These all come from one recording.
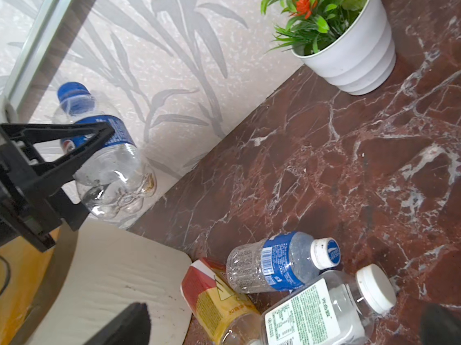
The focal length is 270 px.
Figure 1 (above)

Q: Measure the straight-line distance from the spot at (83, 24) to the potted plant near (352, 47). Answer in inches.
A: Around 19.3 in.
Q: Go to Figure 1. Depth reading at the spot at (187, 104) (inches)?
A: Around 26.7 in.
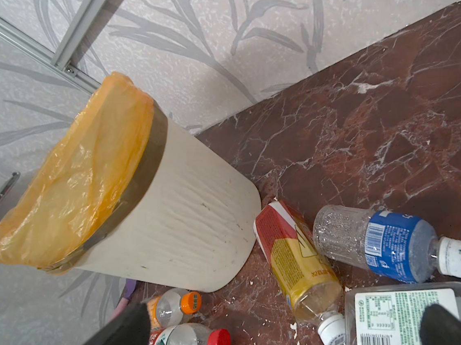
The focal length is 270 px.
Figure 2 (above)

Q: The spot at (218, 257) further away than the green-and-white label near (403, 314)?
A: Yes.
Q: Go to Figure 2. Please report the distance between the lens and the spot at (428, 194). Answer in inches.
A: Around 11.5 in.
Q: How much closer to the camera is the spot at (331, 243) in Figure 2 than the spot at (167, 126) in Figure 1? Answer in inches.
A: 16.3 in.
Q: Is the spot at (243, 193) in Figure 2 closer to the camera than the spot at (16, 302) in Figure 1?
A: No.
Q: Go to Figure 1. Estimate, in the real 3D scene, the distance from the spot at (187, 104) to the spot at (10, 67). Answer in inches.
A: Around 13.1 in.
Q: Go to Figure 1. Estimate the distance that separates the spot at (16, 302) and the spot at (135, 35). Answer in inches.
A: Around 17.2 in.
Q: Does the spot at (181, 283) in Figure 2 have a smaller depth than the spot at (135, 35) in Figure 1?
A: Yes.
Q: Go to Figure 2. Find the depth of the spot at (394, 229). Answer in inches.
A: Around 9.8 in.
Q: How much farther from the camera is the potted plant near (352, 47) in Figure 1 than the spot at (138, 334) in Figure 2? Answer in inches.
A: 8.4 in.
